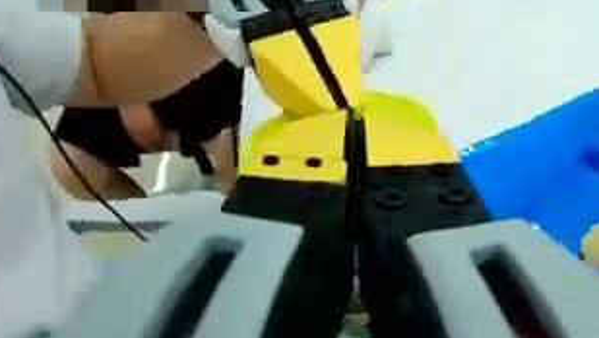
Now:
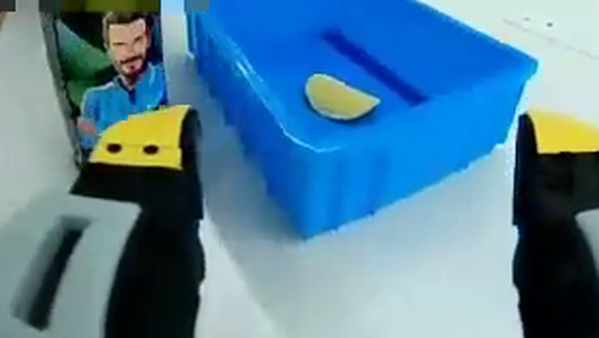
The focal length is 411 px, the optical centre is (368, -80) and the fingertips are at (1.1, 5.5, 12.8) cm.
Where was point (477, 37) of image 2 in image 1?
out of view
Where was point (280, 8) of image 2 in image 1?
[541, 153]
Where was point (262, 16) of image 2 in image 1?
[525, 167]
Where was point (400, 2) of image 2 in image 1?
out of view
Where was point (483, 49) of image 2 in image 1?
out of view
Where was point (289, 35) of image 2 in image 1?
[554, 173]
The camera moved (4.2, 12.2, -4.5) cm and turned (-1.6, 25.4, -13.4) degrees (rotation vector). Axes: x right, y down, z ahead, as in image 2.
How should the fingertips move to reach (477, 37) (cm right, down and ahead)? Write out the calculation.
Match in image 1: out of view, so can't triangulate
Estimated depth ≈ 26.8 cm
Right of the camera ≈ 7.5 cm
Down from the camera ≈ 8.1 cm
From the fingertips = (right, down, depth) - fingertips = (7.5, 8.1, 26.8) - (1.1, 5.5, 12.8) = (6.4, 2.6, 14.0) cm
Between the fingers? no
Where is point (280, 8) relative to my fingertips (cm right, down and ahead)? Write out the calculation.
Match in image 1: (541, 153)
Lens distortion: too large to triangulate
Estimated depth ≈ 36.3 cm
Right of the camera ≈ -8.1 cm
Down from the camera ≈ 8.1 cm
From the fingertips = (right, down, depth) - fingertips = (-8.1, 8.1, 36.3) - (1.1, 5.5, 12.8) = (-9.2, 2.6, 23.5) cm
Between the fingers? no
